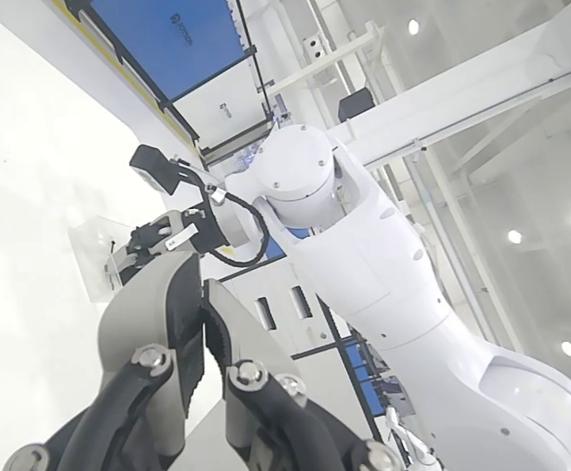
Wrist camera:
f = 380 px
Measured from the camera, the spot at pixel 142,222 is 61.5 centimetres away.
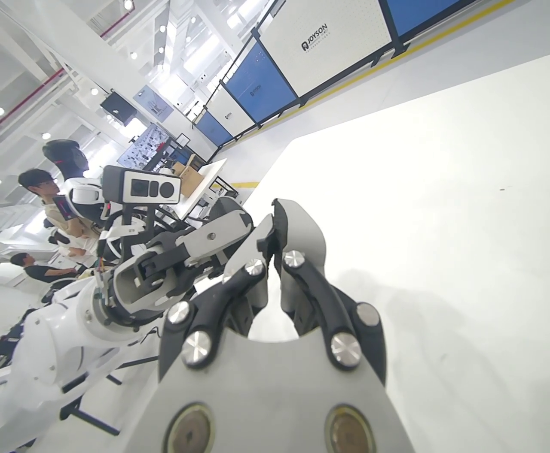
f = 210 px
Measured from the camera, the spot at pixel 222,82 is 327.0 centimetres away.
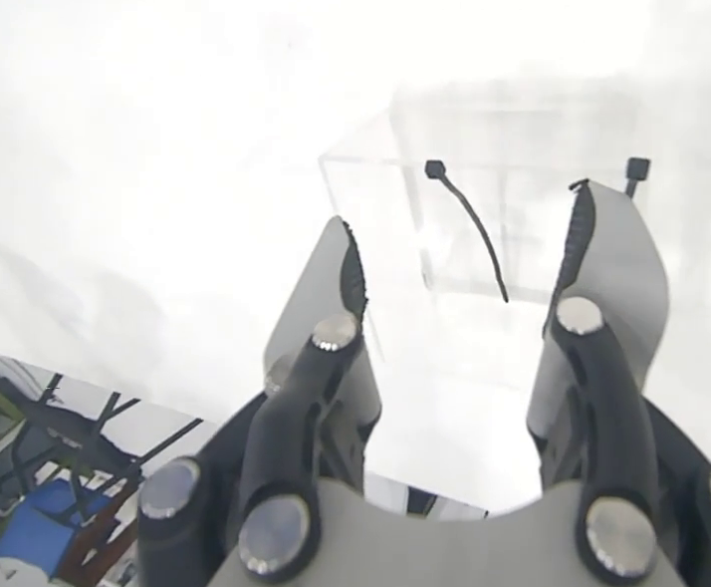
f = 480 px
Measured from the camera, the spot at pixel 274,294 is 27.7 centimetres away.
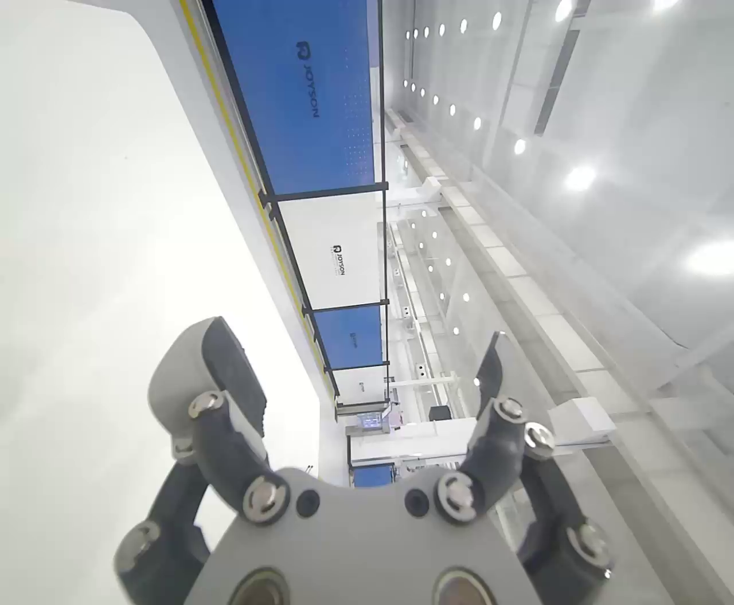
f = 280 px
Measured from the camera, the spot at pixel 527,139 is 352.1 centimetres away.
